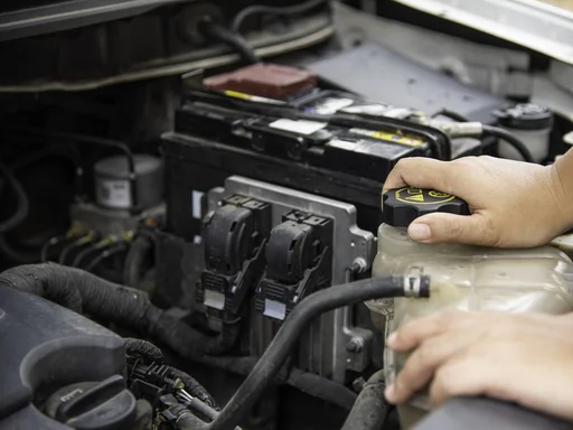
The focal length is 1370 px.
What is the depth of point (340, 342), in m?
1.170
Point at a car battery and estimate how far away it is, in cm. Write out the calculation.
Position in the image: (285, 155)
Edge pixels: (167, 161), (449, 141)
Size in pixels = √((449 - 167)² + (161 - 141)²) = 283 px
Actual size ≈ 24.7 cm
Depth = focal length · actual size / size in pixels = 1370 · 24.7 / 283 = 119.6 cm
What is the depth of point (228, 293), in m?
1.152
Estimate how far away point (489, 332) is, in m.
0.871
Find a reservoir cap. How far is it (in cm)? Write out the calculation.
Position in the image: (419, 205)
Edge pixels: (383, 207), (466, 202)
Size in pixels = √((466 - 383)² + (207 - 202)²) = 83 px
Actual size ≈ 6.3 cm
Depth = focal length · actual size / size in pixels = 1370 · 6.3 / 83 = 104.0 cm
